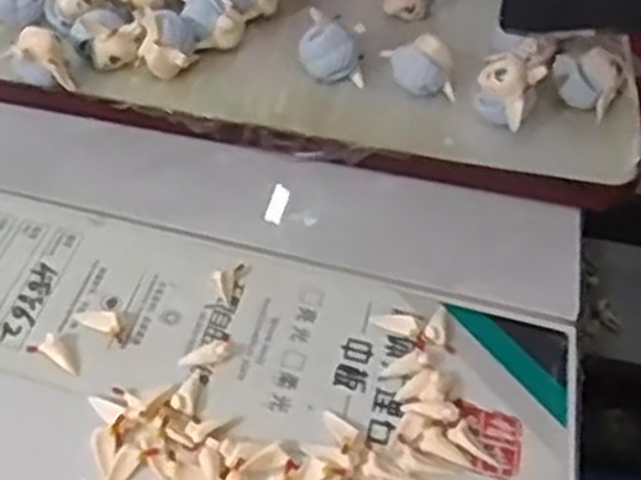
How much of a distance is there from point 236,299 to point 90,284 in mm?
50

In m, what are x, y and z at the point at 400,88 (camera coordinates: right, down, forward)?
(0.033, -0.064, 0.387)

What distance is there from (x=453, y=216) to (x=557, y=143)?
0.055 m

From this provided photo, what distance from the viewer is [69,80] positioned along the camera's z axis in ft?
1.172

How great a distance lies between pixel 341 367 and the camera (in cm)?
29.8

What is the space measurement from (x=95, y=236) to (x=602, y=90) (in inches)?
8.31

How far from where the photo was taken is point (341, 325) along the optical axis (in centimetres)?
30.9

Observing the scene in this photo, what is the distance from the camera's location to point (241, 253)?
1.066 ft

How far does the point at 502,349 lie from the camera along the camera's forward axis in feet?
1.020

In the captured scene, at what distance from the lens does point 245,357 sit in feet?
0.972

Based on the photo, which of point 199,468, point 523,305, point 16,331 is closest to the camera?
point 199,468

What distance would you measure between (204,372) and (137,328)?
28 mm

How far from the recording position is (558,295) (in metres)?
0.327

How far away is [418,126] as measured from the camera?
37.2cm

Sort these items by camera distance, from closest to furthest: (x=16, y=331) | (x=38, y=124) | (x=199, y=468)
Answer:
(x=199, y=468), (x=16, y=331), (x=38, y=124)

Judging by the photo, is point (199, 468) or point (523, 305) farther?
point (523, 305)

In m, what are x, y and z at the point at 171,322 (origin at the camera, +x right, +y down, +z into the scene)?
(-0.050, 0.027, 0.303)

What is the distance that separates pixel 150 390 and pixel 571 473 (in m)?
0.127

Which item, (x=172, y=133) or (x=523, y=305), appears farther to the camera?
(x=172, y=133)

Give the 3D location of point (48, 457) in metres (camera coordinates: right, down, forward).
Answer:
(-0.079, 0.063, 0.265)

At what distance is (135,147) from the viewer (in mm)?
361

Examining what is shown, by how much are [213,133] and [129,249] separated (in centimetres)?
6.4
